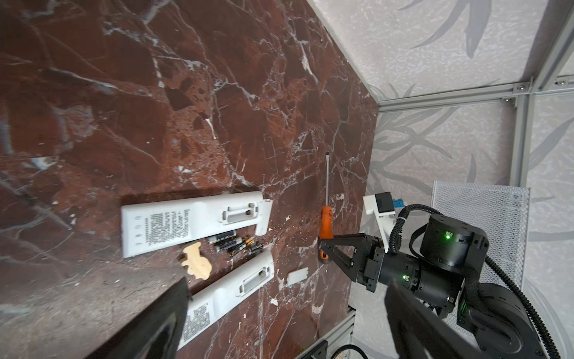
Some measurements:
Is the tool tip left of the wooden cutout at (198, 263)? no
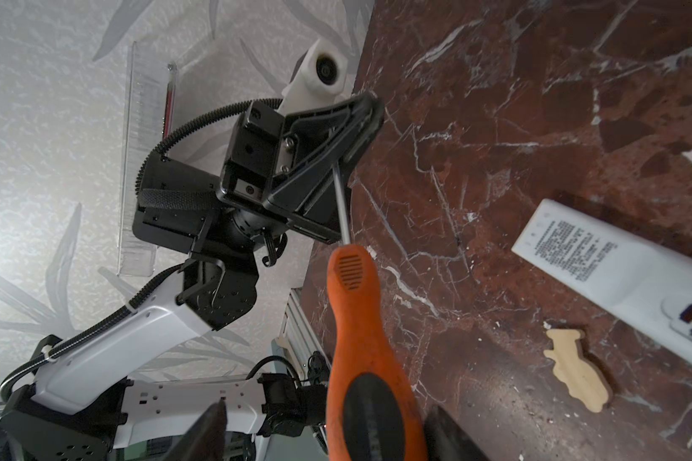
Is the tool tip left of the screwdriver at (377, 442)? yes
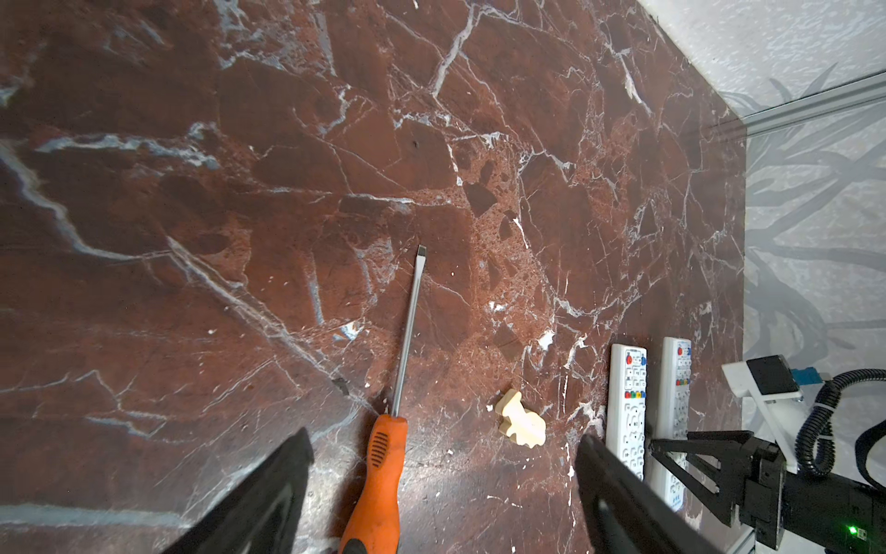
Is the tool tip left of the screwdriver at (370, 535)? no
